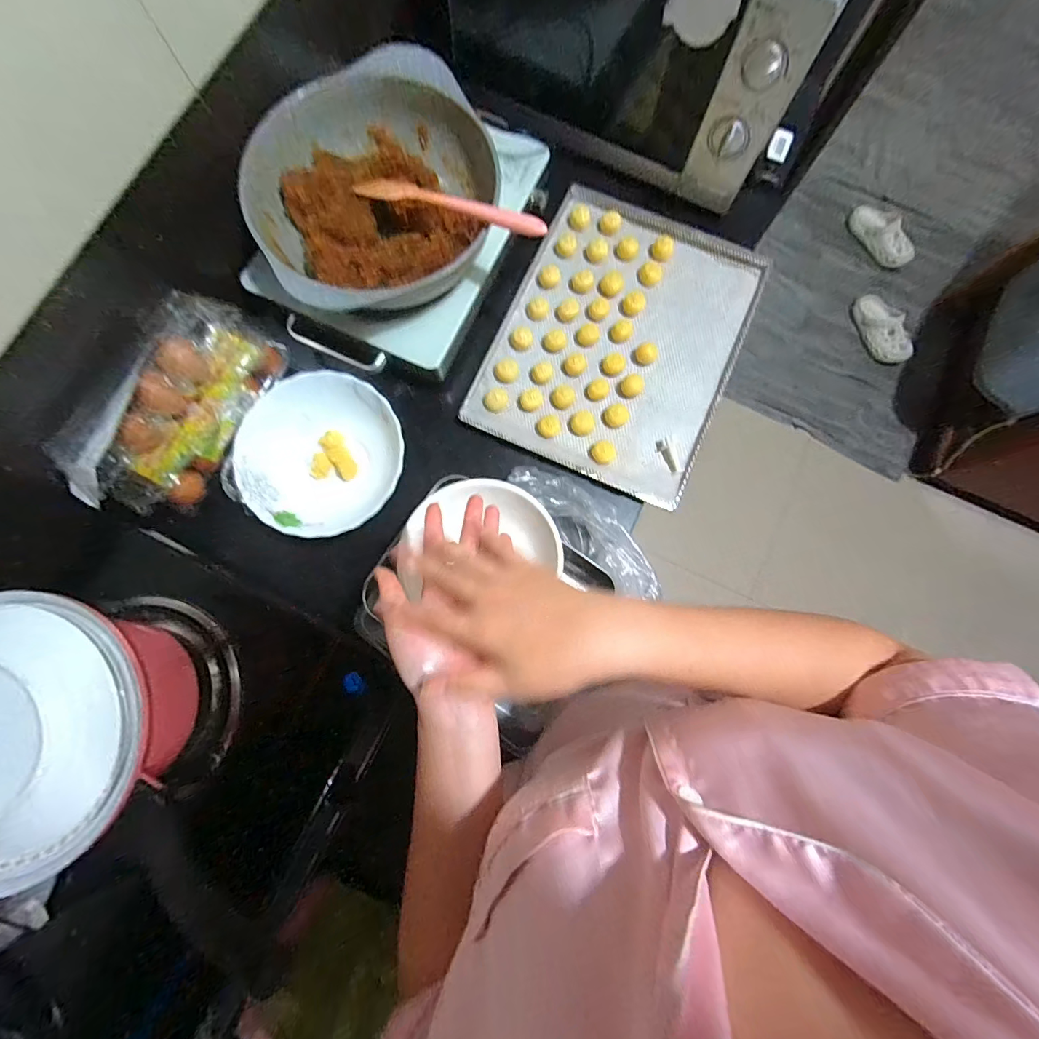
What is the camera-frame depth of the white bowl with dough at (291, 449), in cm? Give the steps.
Opposite edges: (229, 454), (405, 453)
True span across the view: about 22.1 cm
Span in the image = sqrt((405 - 229)^2 + (454 - 453)^2) = 176 px
Focal length: about 450 px
Depth = focal length * true span / span in the image = 450 * 22.1 / 176 = 56.5 cm
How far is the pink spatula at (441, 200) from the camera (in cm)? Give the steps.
Opposite edges: (359, 183), (548, 230)
True span across the view: about 21.9 cm
Span in the image = sqrt((548 - 359)^2 + (230 - 183)^2) = 195 px
Depth = focal length * true span / span in the image = 450 * 21.9 / 195 = 50.5 cm
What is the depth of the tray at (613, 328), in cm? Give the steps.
Opposite edges: (672, 221), (563, 467)
True span across the view: about 36.9 cm
Span in the image = sqrt((672 - 563)^2 + (467 - 221)^2) = 269 px
Depth = focal length * true span / span in the image = 450 * 36.9 / 269 = 61.7 cm
